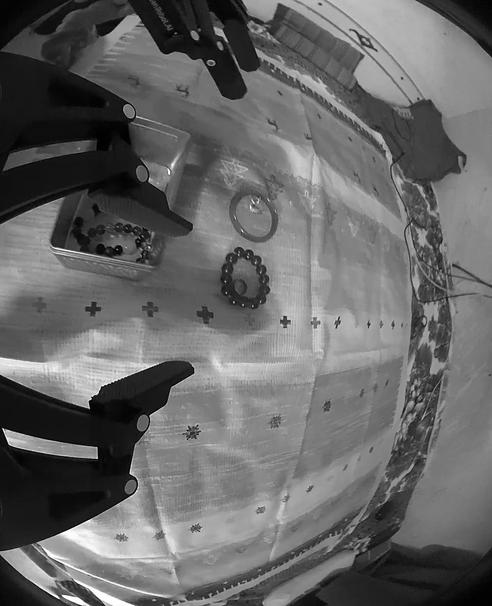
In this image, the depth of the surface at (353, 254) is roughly 39.7 centimeters.
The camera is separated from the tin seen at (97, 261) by 14.3 centimeters.
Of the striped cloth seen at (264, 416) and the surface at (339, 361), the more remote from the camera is the surface at (339, 361).
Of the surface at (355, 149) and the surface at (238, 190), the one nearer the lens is the surface at (238, 190).
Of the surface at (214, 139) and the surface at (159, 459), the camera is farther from the surface at (214, 139).
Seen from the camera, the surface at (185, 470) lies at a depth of 22.6 centimeters.
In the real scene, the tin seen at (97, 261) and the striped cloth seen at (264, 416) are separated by 26.4 centimeters, point to point.
